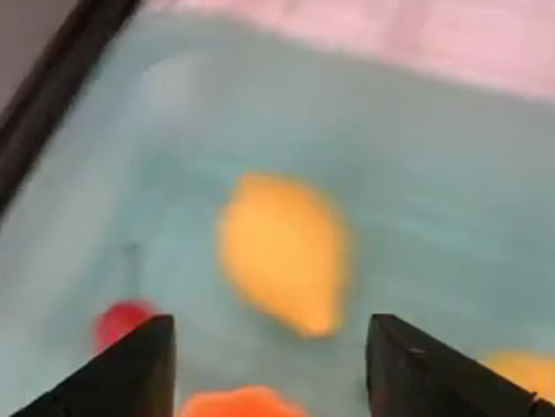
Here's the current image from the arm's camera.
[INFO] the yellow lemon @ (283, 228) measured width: 43 millimetres
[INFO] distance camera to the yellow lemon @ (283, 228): 208 millimetres
